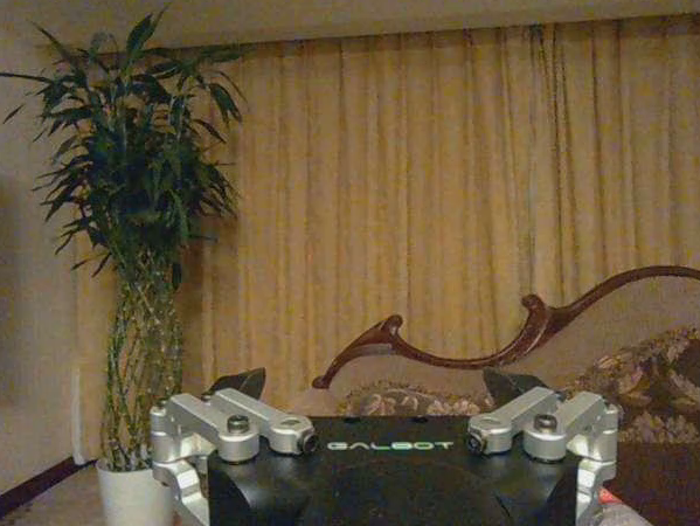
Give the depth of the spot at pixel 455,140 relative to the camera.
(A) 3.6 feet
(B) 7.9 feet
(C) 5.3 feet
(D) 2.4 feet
B

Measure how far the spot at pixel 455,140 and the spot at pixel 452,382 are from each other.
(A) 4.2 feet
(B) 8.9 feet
A

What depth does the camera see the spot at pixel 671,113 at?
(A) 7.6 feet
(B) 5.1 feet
A

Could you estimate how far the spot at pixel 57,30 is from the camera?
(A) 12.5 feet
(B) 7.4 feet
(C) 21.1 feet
B

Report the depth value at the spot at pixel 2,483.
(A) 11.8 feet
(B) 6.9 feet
B

